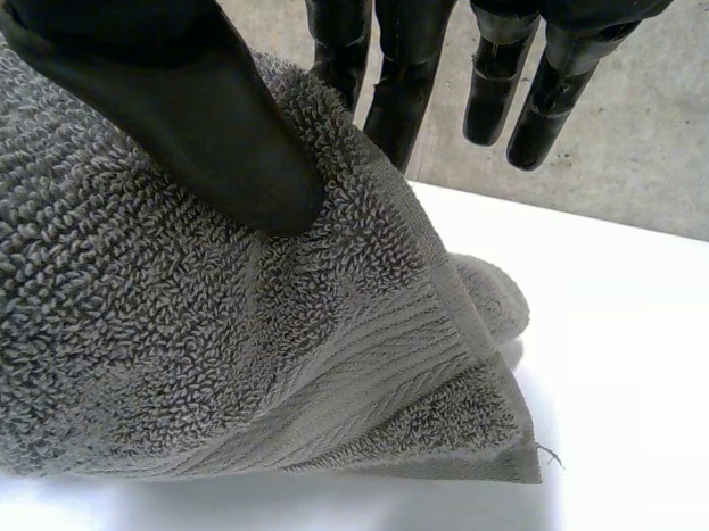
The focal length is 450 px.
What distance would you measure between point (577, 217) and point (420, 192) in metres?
0.22

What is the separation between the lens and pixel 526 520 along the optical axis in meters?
0.24

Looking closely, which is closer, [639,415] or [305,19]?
[639,415]

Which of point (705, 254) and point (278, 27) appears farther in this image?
point (278, 27)

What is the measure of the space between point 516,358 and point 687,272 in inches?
11.17

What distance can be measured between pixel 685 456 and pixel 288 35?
750 mm

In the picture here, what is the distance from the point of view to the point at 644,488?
262 millimetres

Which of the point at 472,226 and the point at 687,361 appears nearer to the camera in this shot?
the point at 687,361

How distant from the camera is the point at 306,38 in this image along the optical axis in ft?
2.38

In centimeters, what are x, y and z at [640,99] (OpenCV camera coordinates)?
(35.6, -20.7, 55.6)

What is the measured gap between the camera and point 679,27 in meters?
0.52

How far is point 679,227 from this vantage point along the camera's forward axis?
1.914 ft

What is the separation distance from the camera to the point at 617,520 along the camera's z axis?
0.24m

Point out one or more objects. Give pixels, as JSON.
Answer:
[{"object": "towel", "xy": [217, 370]}]

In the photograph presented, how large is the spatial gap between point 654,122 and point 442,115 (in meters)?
0.27

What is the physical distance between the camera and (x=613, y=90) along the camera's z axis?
22.22 inches

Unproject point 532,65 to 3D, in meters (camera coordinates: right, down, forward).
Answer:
(0.237, -0.268, 0.595)

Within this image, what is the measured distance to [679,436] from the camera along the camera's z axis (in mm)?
293
